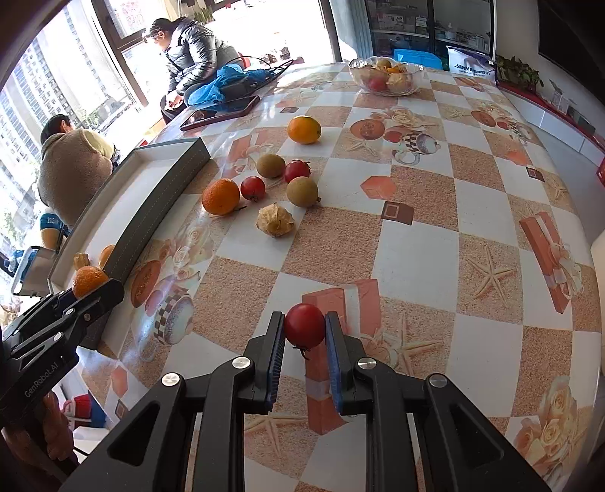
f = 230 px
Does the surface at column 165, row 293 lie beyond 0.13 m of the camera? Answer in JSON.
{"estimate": true}

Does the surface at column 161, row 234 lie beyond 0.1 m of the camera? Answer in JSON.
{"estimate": true}

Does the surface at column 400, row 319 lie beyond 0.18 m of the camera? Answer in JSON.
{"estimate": false}

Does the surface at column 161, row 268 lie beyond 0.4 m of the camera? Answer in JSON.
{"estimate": false}

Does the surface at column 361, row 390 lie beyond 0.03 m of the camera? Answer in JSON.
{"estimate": true}

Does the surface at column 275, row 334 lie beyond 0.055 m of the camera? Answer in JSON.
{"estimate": true}

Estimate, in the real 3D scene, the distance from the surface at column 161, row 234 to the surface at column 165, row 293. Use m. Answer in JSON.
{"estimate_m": 0.079}

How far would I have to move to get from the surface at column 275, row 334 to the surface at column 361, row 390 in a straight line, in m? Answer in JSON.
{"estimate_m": 0.043}

